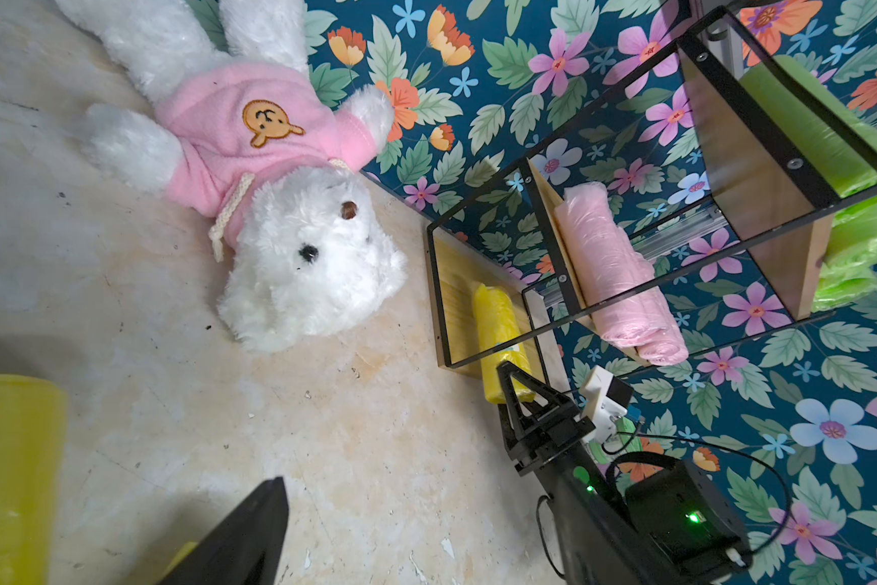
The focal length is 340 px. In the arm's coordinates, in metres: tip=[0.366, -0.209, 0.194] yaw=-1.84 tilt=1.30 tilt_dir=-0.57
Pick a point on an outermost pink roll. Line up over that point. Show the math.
Outermost pink roll: at (597, 243)
Spot straight below the gripper: (196, 552)
Gap right in the picture: about 0.204 m
Gap up in the picture: about 0.240 m
Picture right, in the arm's axes = (cos(yaw), sin(yaw)) = (cos(-1.84), sin(-1.84)) = (-0.266, -0.964)
Picture up, in the arm's axes = (-sin(yaw), cos(yaw)) = (0.964, -0.266)
Move = gap right * picture right + gap up * picture up = 0.204 * (-0.266, -0.964) + 0.240 * (0.964, -0.266) = (0.177, -0.260) m
Target = tip + move = (0.366, -0.209) + (0.177, -0.260) = (0.543, -0.469) m
Distance to move = sqrt(0.177^2 + (-0.260)^2) = 0.315 m
Lined up before the move (within 0.02 m)? 0.315 >= 0.02, so no
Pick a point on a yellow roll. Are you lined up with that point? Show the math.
Yellow roll: at (492, 308)
Spot straight below the gripper: (196, 552)
Gap right in the picture: about 0.231 m
Gap up in the picture: about 0.259 m
Picture right, in the arm's axes = (cos(yaw), sin(yaw)) = (cos(-1.84), sin(-1.84)) = (-0.266, -0.964)
Picture up, in the arm's axes = (-sin(yaw), cos(yaw)) = (0.964, -0.266)
Move = gap right * picture right + gap up * picture up = 0.231 * (-0.266, -0.964) + 0.259 * (0.964, -0.266) = (0.188, -0.292) m
Target = tip + move = (0.366, -0.209) + (0.188, -0.292) = (0.554, -0.501) m
Distance to move = sqrt(0.188^2 + (-0.292)^2) = 0.347 m
Lined up (within 0.02 m)? 0.347 >= 0.02, so no
